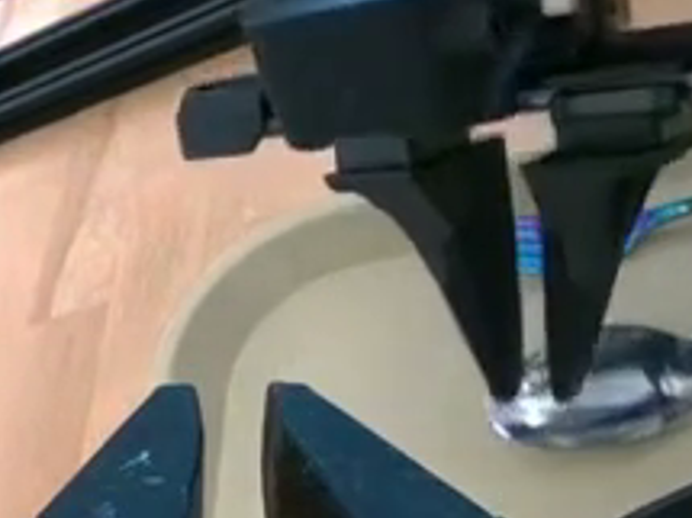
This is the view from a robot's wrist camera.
depth check: the spot at pixel column 568, row 120 beyond the spot at pixel column 140, row 275?
No
Which has the larger depth value, the spot at pixel column 365, row 24 or the spot at pixel column 185, row 368?
The spot at pixel column 185, row 368
How far into the scene is the spot at pixel column 584, row 201, counting from the camera?
26.9 centimetres
Let me know the depth of the spot at pixel column 40, row 88.
58.8 centimetres
